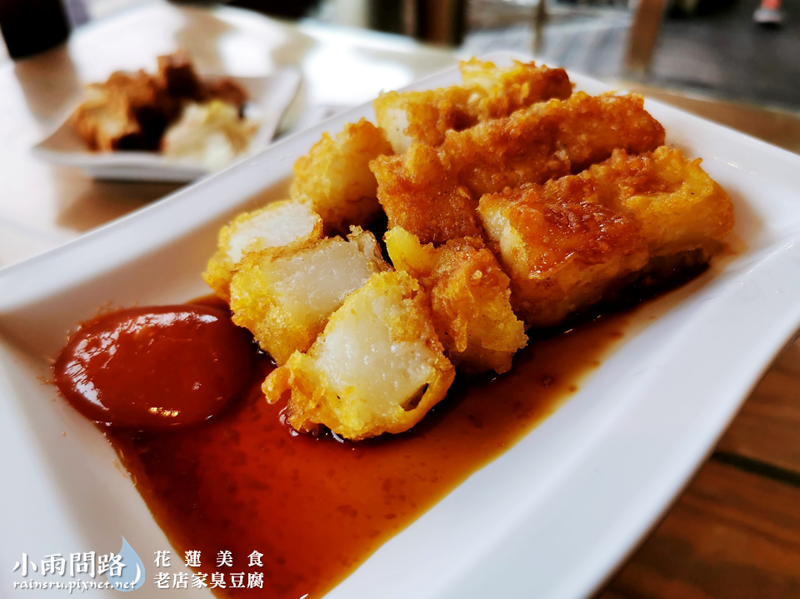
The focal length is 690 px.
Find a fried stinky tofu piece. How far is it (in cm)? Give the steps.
Position in the image: (603, 229)
Edges: (503, 259), (723, 192)
Span in the image = √((723 − 503)² + (259 − 192)²) = 230 px
Actual span ≈ 6.0 cm
Distance from the camera = focal length × actual span / span in the image = 690 × 6.0 / 230 = 18.0 cm
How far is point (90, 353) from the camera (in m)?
0.18
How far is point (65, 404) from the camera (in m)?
0.17
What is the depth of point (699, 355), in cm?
15.2
